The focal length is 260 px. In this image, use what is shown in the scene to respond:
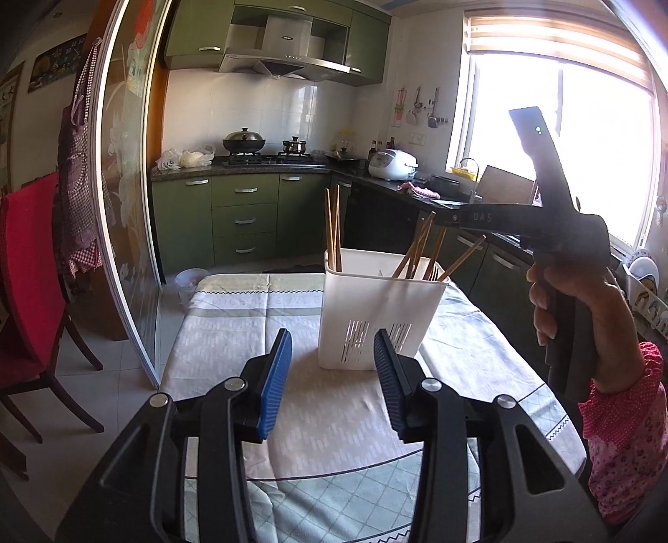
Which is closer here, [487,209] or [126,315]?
[487,209]

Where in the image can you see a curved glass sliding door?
(125,209)

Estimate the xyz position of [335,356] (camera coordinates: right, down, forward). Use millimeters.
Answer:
(5, 109, 329)

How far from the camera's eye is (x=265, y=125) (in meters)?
1.872

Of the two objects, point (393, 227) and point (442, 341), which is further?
point (393, 227)

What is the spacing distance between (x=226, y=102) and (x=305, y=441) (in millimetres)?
2247

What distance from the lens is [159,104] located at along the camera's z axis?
128.9 cm

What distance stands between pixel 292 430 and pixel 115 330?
4.656 ft

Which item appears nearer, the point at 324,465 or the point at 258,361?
the point at 258,361

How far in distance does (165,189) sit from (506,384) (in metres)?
1.798

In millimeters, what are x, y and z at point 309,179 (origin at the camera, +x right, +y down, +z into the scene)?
(-157, -678, 1773)

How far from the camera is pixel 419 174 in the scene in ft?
5.238

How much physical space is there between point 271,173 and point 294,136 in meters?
0.689

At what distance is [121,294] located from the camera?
26.54 inches

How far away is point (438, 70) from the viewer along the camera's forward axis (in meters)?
1.345

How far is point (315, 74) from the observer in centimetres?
162.7

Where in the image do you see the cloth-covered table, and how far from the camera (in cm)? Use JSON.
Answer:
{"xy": [234, 322], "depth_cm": 40.2}

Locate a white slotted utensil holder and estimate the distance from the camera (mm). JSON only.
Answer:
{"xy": [378, 311], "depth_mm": 289}

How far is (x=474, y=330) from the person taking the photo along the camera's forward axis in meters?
0.454

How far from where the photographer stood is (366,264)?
12.65 inches
